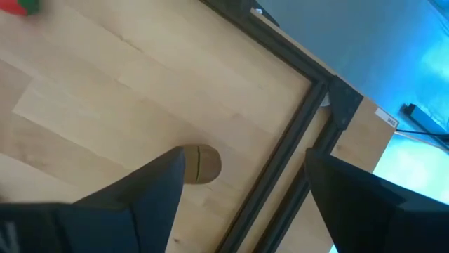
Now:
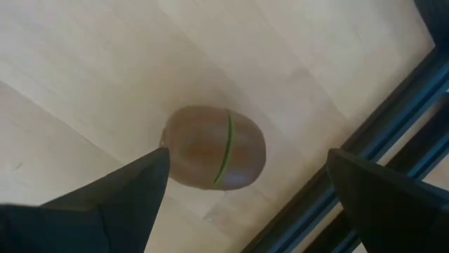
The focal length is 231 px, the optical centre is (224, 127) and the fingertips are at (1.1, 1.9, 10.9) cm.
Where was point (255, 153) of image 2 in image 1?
[213, 161]
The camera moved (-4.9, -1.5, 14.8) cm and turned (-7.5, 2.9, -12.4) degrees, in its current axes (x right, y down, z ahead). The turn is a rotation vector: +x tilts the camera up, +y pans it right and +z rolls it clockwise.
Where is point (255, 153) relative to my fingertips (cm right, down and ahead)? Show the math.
Same point in image 1: (213, 161)
Lens distortion: small
Corrected for the turn = (213, 161) rotated by (7.5, -2.9, 12.4) degrees = (198, 126)
Disparity in x = 198 - 255 = -57 px
Pixels from centre = 198 - 224 = -26 px
Depth = (focal length * move right - pixels from centre * move ahead) / disparity = (231 * (-4.9) - (-26) * 14.8) / (-57) = (-1131.9 - (-384.8)) / (-57) = -747.1 / (-57) = 13.1 cm
Right of the camera = (x - centre x) * depth / focal length = (255 - 224) * 13.1 / 231 = 1.8 cm
Down from the camera = (y - centre y) * depth / focal length = (153 - 127) * 13.1 / 231 = 1.5 cm
From the fingertips = (right, down, depth) - fingertips = (1.8, 1.5, 13.1) - (1.1, 1.9, 10.9) = (0.7, -0.4, 2.2) cm
If I closed now, would that point be between the fingertips? no
